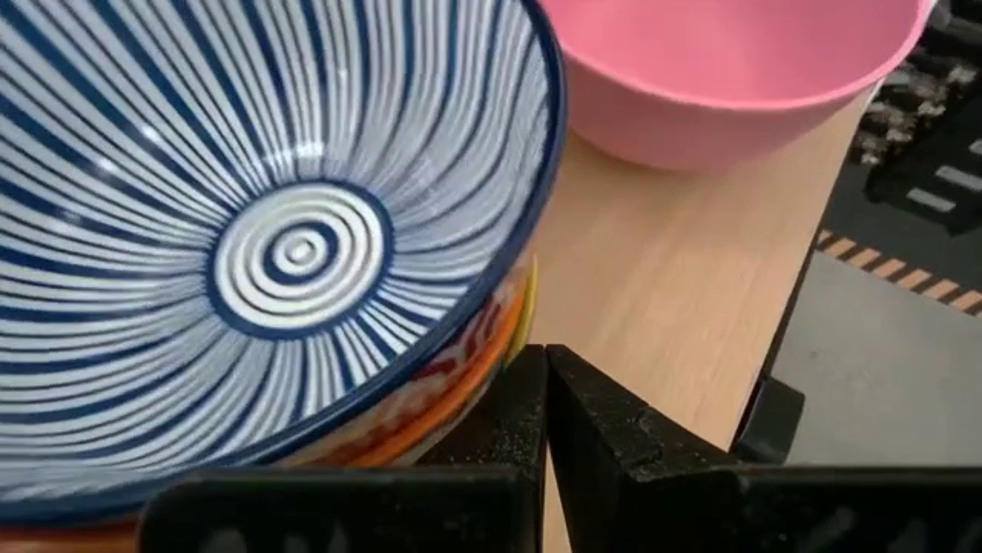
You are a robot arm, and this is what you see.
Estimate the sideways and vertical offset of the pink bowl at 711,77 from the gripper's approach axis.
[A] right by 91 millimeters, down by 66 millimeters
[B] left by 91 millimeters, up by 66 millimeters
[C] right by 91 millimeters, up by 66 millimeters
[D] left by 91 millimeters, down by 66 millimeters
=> C
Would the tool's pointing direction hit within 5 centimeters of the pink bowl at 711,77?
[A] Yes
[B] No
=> B
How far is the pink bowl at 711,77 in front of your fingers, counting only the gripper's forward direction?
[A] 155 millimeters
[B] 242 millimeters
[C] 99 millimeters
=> A
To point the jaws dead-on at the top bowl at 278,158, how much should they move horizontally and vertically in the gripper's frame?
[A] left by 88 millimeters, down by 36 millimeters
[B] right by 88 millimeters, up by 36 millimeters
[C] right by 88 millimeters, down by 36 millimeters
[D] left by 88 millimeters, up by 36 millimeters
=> D
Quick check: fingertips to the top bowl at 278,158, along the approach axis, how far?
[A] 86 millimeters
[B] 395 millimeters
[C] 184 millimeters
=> A
